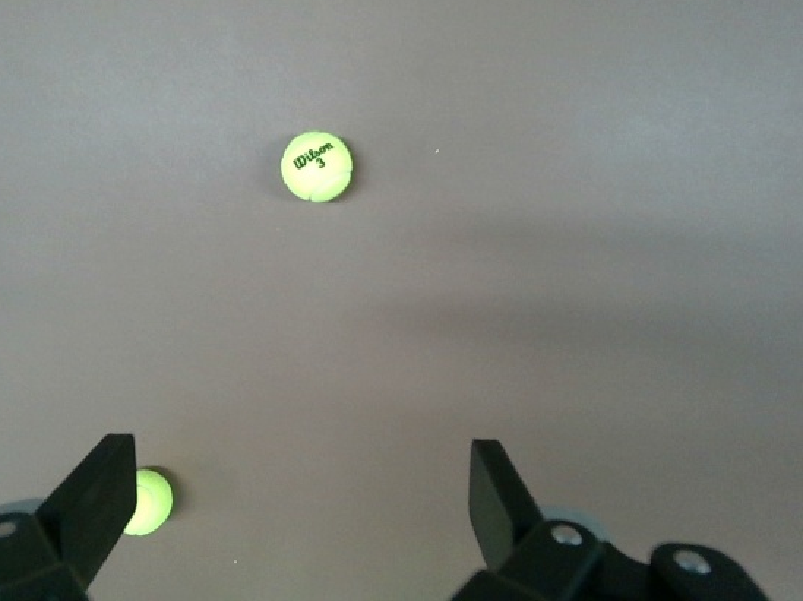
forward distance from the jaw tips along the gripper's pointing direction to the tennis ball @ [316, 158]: 37.6cm
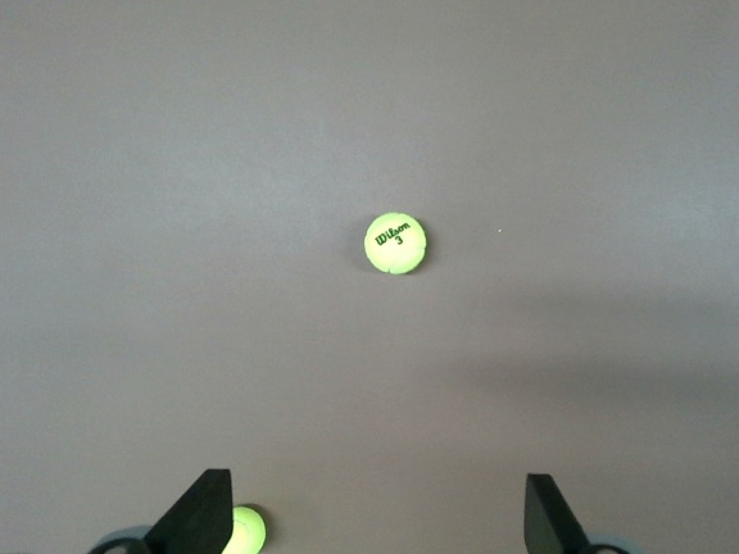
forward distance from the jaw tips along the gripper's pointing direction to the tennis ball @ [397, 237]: 38.1cm
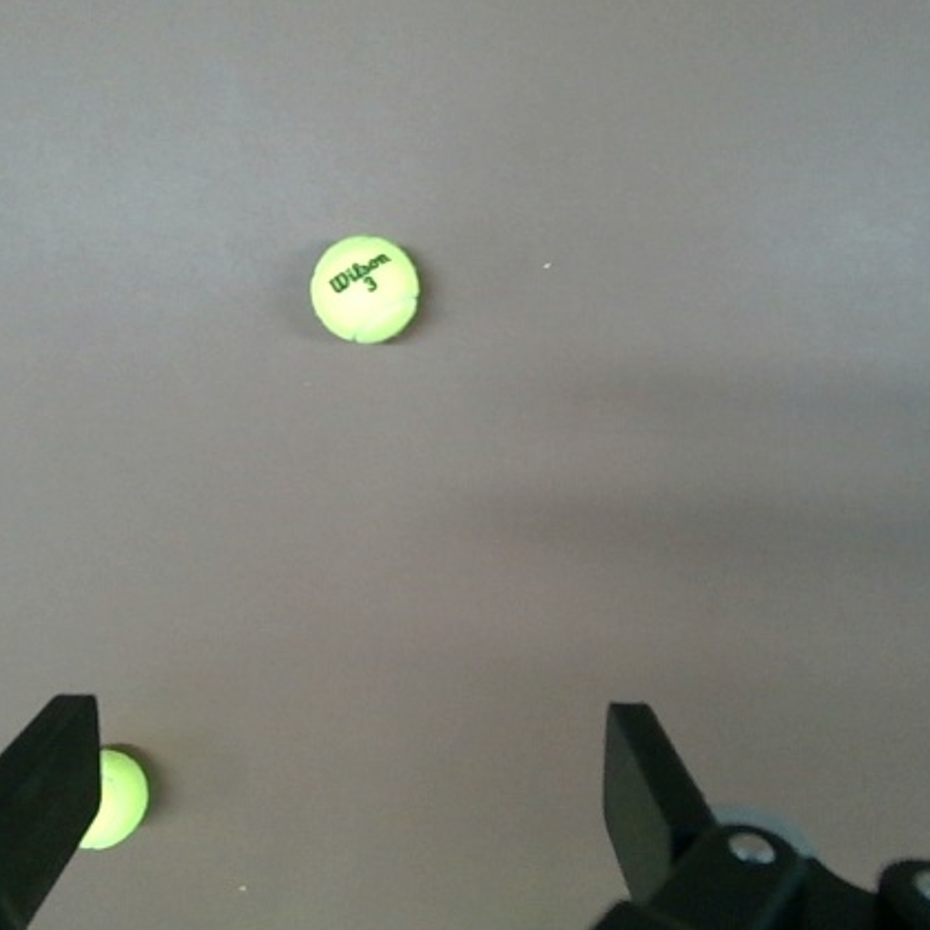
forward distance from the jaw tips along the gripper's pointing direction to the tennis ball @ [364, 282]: 37.5cm
